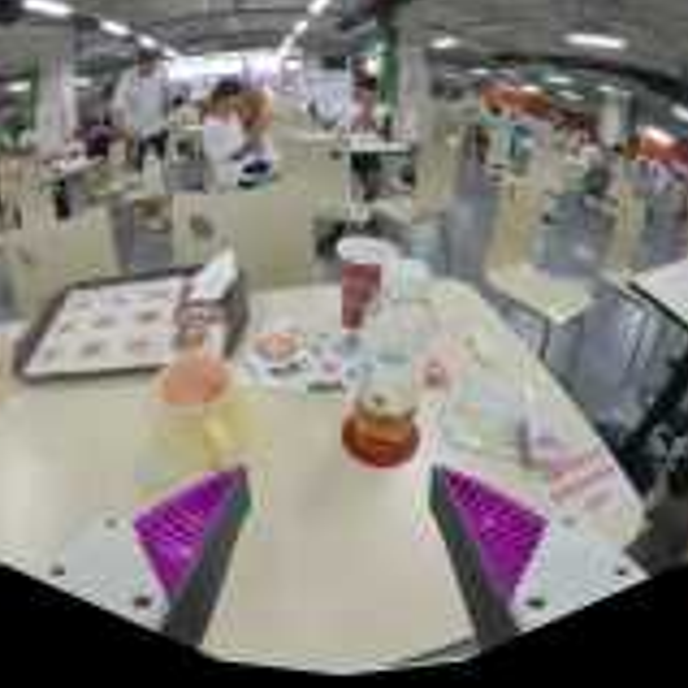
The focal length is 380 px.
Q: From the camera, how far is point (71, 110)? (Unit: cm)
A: About 431.9 centimeters.
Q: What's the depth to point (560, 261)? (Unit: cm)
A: About 287.4 centimeters.
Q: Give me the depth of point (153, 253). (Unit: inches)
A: About 103.2 inches.
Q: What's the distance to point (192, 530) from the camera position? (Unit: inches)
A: About 3.8 inches.
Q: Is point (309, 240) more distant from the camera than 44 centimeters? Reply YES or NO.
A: YES.
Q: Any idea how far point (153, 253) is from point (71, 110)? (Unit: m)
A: About 5.121 meters.
